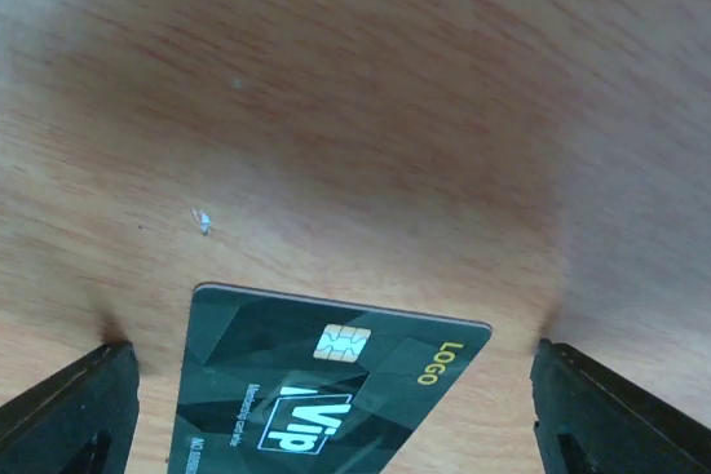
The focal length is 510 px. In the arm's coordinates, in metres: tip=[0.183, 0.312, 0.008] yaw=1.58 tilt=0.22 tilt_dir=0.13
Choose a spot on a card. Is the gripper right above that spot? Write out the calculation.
Card: pixel (304, 391)
Where the gripper would land: (334, 370)
Offset right in the picture: about -0.005 m
Offset up in the picture: about -0.007 m
Picture right, in the arm's axes = (cos(yaw), sin(yaw)) = (cos(1.58), sin(1.58)) = (-0.009, 1.000)
Picture up, in the arm's axes = (-sin(yaw), cos(yaw)) = (-1.000, -0.009)
Move = offset right * picture right + offset up * picture up = -0.005 * (-0.009, 1.000) + (-0.007) * (-1.000, -0.009) = (0.007, -0.005) m
Goal = tip + move = (0.183, 0.312) + (0.007, -0.005) = (0.190, 0.307) m
Distance to move = sqrt(0.007^2 + (-0.005)^2) = 0.009 m
Lined up (within 0.02 m)? 0.009 < 0.02, so yes
